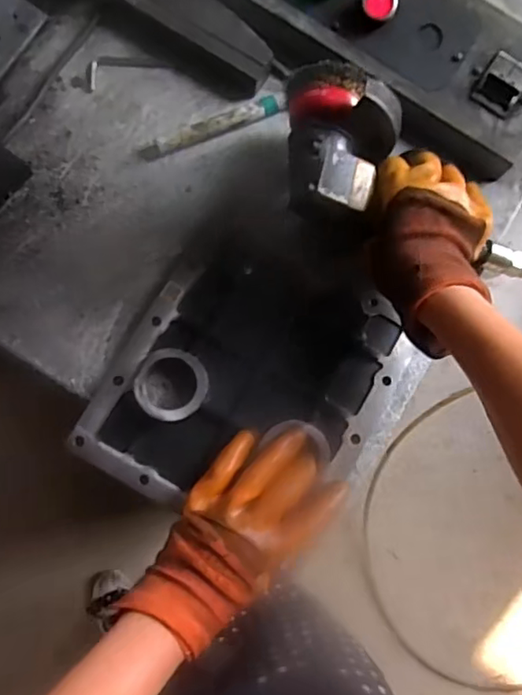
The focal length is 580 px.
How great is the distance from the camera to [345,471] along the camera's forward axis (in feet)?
1.544

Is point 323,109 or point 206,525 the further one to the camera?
point 323,109

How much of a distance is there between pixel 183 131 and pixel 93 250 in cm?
13.0

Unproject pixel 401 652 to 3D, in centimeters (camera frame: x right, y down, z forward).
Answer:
(29.5, 63.7, 120.3)

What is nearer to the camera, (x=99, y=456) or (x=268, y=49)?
(x=99, y=456)

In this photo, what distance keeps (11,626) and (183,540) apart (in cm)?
153.2

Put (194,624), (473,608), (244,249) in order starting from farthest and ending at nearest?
(473,608), (244,249), (194,624)

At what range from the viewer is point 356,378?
1.618 feet

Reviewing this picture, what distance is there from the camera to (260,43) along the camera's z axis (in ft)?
1.704

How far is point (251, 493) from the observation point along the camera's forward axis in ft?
1.399

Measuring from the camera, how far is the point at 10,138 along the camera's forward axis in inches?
20.24

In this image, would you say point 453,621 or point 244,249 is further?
point 453,621

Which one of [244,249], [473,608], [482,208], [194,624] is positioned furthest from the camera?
[473,608]

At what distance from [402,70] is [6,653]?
1794 millimetres

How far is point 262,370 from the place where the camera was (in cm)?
48.9

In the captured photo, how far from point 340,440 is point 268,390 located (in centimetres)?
7.3

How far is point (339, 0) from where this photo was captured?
50.8cm

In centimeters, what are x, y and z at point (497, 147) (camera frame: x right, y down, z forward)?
(20.7, -17.5, 51.8)

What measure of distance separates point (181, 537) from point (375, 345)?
223 millimetres

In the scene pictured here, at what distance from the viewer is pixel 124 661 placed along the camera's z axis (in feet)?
1.162

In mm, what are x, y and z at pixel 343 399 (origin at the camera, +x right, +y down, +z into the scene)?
(69, 44, 487)

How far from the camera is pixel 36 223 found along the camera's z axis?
19.83 inches

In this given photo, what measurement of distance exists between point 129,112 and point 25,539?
140.0 cm
